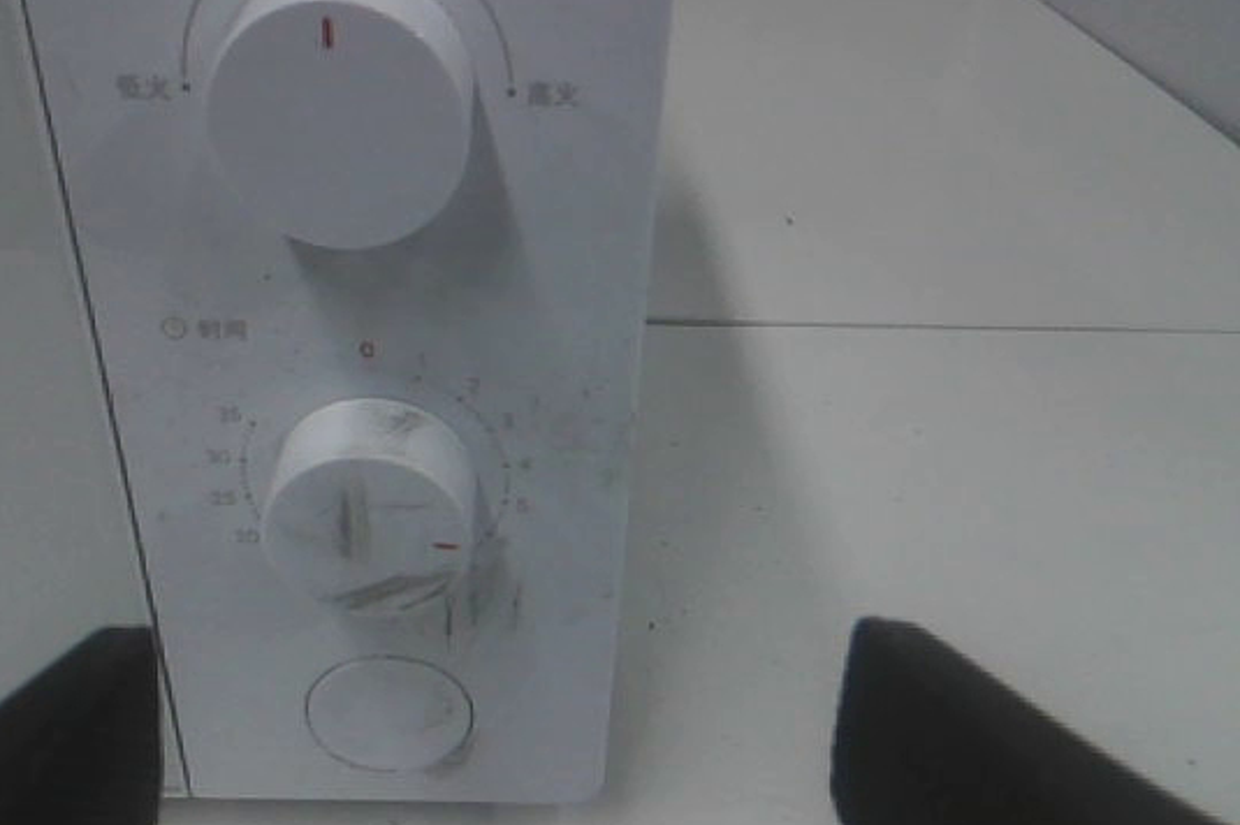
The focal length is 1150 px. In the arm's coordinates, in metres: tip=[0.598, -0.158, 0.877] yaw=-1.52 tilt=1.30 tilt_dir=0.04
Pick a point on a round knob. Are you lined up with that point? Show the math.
Round knob: at (341, 84)
Spot straight below the gripper: below the image
Error right in the image ≈ -0.022 m
Error up in the image ≈ 0.072 m
Image right, in the arm's axes = (cos(yaw), sin(yaw)) = (cos(-1.52), sin(-1.52)) = (0.051, -0.999)
Image up, in the arm's axes = (-sin(yaw), cos(yaw)) = (0.999, 0.051)
Move = error right × image right + error up × image up = -0.022 × (0.051, -0.999) + 0.072 × (0.999, 0.051) = (0.071, 0.026) m
Goal = tip + move = (0.598, -0.158) + (0.071, 0.026) = (0.669, -0.132) m
Distance to move = √(0.071² + 0.026²) = 0.076 m
Lined up (within 0.02 m)? 0.076 ≥ 0.02, so no
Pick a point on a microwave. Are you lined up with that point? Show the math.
Microwave: at (202, 235)
Spot straight below the gripper: below the image
Error right in the image ≈ -0.047 m
Error up in the image ≈ 0.088 m
Image right, in the arm's axes = (cos(yaw), sin(yaw)) = (cos(-1.52), sin(-1.52)) = (0.051, -0.999)
Image up, in the arm's axes = (-sin(yaw), cos(yaw)) = (0.999, 0.051)
Move = error right × image right + error up × image up = -0.047 × (0.051, -0.999) + 0.088 × (0.999, 0.051) = (0.086, 0.051) m
Goal = tip + move = (0.598, -0.158) + (0.086, 0.051) = (0.684, -0.107) m
Distance to move = √(0.086² + 0.051²) = 0.100 m
Lined up (within 0.02 m)? 0.100 ≥ 0.02, so no
